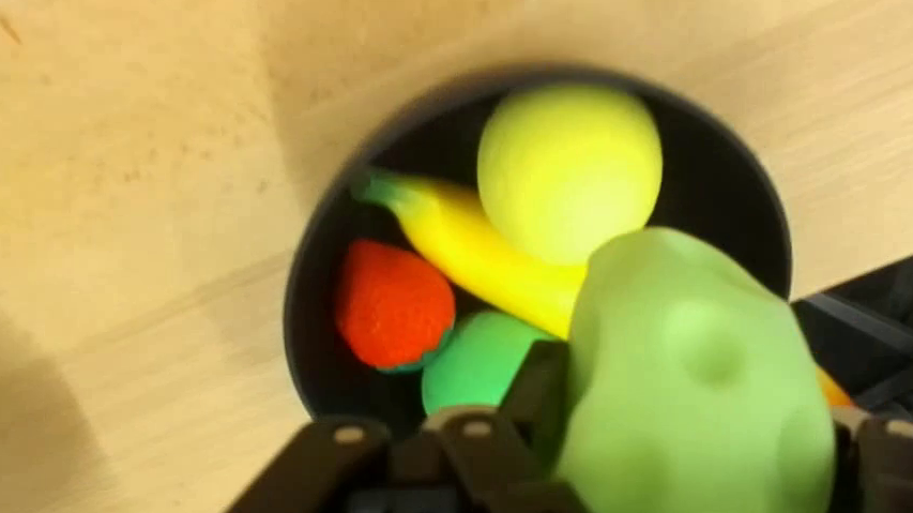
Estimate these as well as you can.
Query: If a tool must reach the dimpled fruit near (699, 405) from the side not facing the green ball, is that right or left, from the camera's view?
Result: Right.
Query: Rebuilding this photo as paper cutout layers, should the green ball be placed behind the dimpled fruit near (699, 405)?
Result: Yes.
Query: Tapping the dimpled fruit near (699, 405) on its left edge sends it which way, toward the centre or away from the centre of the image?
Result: Away from the centre.
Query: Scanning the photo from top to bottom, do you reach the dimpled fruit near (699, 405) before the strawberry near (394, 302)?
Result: No.
